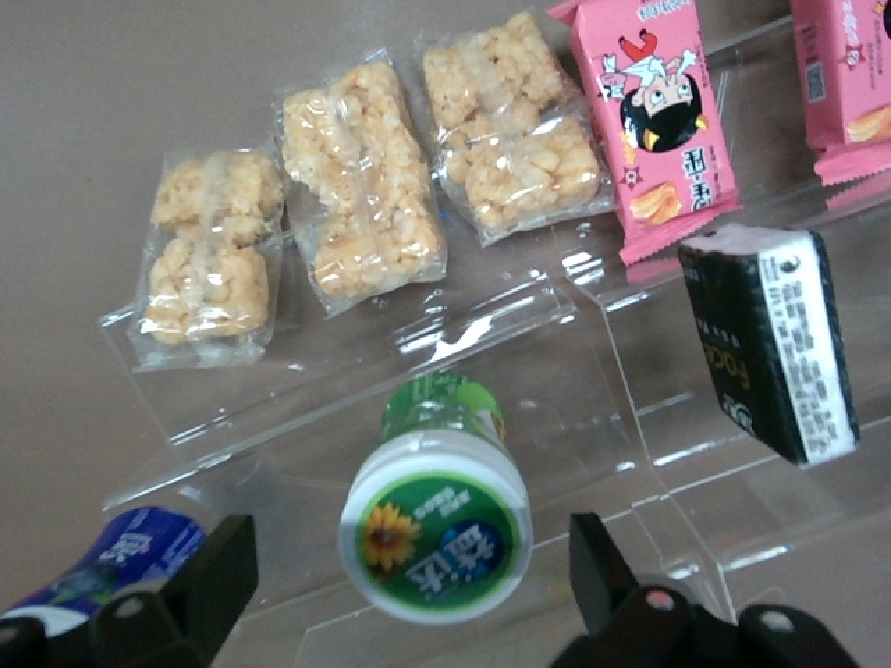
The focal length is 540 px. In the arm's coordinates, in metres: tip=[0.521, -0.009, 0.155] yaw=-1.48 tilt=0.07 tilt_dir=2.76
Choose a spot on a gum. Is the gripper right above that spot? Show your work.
Gum: at (435, 508)
Where the gripper would land: (418, 518)
Gap right in the picture ≈ 0.006 m
Gap up in the picture ≈ 0.008 m
Picture right, in the arm's axes = (cos(yaw), sin(yaw)) = (cos(-1.48), sin(-1.48)) = (0.091, -0.996)
Picture up, in the arm's axes = (-sin(yaw), cos(yaw)) = (0.996, 0.091)
Move = gap right · picture right + gap up · picture up = 0.006 · (0.091, -0.996) + 0.008 · (0.996, 0.091) = (0.009, -0.005) m
Goal = tip + move = (0.521, -0.009) + (0.009, -0.005) = (0.530, -0.014) m
Length of the move = √(0.009² + (-0.005)²) = 0.010 m
Lined up (within 0.02 m)? 0.010 < 0.02, so yes
